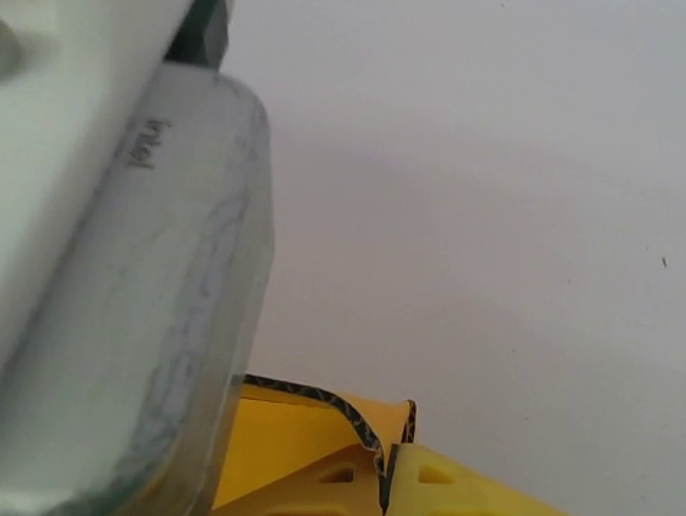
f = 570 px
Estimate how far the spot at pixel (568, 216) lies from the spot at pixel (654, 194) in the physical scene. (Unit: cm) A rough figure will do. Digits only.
5

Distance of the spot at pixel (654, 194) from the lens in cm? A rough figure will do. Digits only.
27

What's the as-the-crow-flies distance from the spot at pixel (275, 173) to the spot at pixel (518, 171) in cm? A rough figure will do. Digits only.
13

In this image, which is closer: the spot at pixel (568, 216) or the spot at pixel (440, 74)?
spot at pixel (568, 216)

